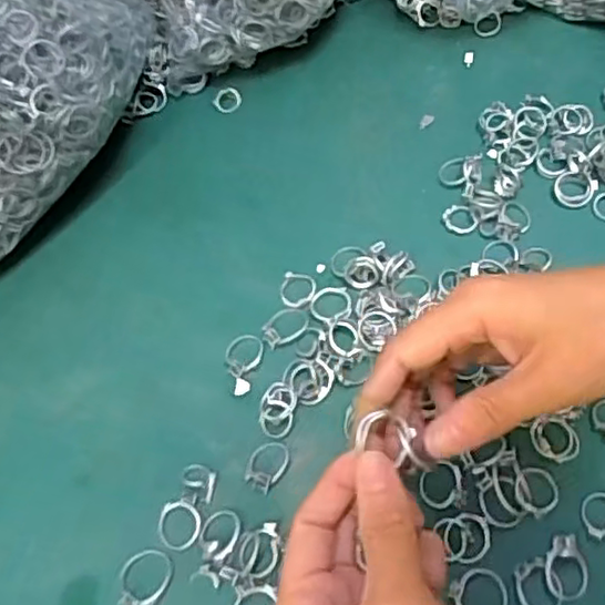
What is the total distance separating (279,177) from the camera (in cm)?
46.0

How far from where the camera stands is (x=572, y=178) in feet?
1.344

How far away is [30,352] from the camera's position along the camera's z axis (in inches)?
16.22

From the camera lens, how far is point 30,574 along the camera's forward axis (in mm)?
366

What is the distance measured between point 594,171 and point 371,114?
0.158 m

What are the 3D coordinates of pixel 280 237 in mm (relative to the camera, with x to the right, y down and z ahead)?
(-12, -41, 435)

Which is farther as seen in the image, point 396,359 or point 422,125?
point 422,125

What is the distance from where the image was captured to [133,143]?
0.491m

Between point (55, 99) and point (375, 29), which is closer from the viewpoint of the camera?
point (55, 99)

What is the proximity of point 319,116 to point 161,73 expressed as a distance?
0.390 feet

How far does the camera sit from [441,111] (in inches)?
17.97

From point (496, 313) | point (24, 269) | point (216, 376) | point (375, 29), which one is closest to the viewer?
point (496, 313)

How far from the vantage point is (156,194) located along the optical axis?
1.517 feet

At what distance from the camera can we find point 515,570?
32.5cm

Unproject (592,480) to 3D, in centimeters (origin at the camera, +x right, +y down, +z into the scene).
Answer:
(13.8, 8.3, 33.5)

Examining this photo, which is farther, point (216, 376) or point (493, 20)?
point (493, 20)

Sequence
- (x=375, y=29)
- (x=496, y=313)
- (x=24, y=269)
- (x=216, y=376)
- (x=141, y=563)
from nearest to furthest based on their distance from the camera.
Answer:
(x=496, y=313) < (x=141, y=563) < (x=216, y=376) < (x=24, y=269) < (x=375, y=29)

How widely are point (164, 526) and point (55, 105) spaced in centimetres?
22.0

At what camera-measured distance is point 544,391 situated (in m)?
0.254

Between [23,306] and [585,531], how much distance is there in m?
0.322

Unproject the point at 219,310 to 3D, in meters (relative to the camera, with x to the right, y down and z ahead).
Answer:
(-0.045, 0.002, 0.412)

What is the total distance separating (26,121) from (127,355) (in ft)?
0.444

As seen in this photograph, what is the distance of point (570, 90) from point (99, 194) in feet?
1.053
